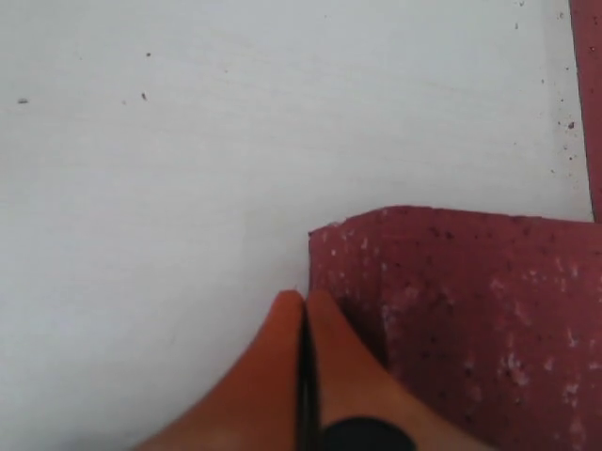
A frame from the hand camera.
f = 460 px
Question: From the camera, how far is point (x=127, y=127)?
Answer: About 5.4 in from the camera.

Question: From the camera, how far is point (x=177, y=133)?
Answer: About 5.6 in from the camera.

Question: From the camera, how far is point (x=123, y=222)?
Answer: About 5.2 in from the camera.

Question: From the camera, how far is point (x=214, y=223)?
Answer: About 5.5 in from the camera.

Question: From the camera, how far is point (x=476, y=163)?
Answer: About 7.1 in from the camera.

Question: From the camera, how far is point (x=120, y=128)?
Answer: About 5.3 in from the camera.

